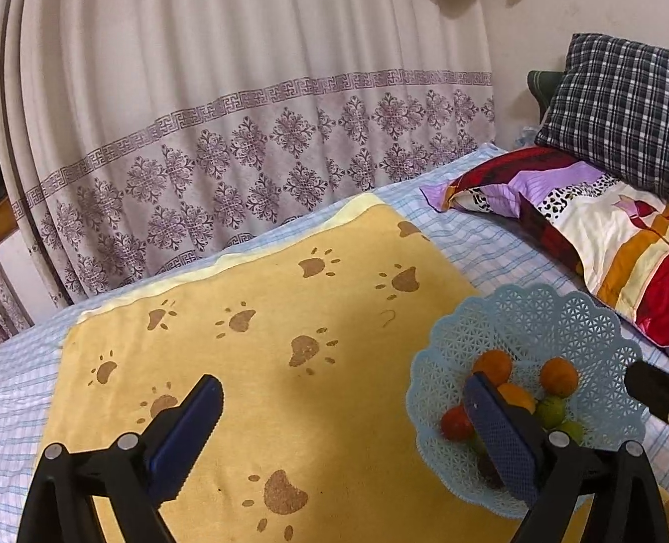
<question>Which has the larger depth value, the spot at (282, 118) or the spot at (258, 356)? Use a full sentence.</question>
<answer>In this photo, of the spot at (282, 118) and the spot at (258, 356), the more distant one is the spot at (282, 118).</answer>
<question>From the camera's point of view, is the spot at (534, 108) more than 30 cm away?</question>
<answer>Yes.</answer>
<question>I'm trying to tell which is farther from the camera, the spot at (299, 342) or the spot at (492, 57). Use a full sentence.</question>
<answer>Seen from the camera, of the spot at (299, 342) and the spot at (492, 57) the further one is the spot at (492, 57).</answer>
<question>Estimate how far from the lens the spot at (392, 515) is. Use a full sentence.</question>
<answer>Measured from the camera, the spot at (392, 515) is 17 cm away.</answer>
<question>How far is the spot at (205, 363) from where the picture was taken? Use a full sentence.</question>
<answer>From the viewpoint of this photo, the spot at (205, 363) is 35 cm away.</answer>
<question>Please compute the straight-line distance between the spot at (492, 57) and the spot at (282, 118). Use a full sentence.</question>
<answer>The estimated distance from the spot at (282, 118) to the spot at (492, 57) is 76 cm.</answer>
